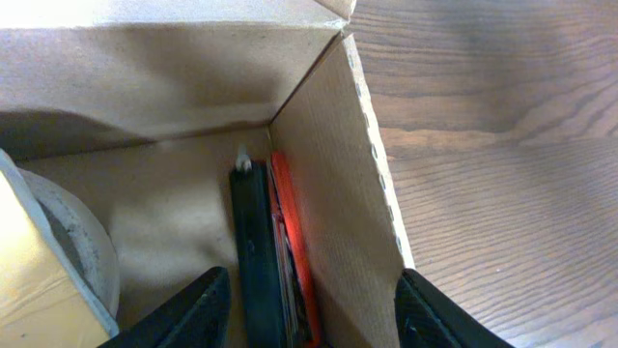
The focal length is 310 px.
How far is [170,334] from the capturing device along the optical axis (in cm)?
6.1

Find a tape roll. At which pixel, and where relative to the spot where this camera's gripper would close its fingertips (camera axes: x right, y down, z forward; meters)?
(58,243), offset (-0.063, -0.016, -0.017)

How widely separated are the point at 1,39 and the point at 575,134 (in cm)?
41.4

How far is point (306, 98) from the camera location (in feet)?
0.441

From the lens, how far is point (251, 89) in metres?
0.130

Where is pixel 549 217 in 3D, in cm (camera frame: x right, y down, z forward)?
(21.3, 3.8, 27.9)

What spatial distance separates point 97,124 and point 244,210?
0.076 m

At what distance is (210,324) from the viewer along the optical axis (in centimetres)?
8.3

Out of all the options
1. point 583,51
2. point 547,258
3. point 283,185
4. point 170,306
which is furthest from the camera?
point 583,51

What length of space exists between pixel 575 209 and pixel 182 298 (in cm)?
35.8

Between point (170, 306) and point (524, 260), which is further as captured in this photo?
point (524, 260)

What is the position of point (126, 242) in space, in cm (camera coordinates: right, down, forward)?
(-9.2, 3.3, 15.3)

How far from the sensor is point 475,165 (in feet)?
0.832

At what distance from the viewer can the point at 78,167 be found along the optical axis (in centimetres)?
15.0

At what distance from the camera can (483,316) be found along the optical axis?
0.761 feet

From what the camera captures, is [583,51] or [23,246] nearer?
[23,246]

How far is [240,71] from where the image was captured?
11.3 cm

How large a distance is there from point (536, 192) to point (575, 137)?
0.091m
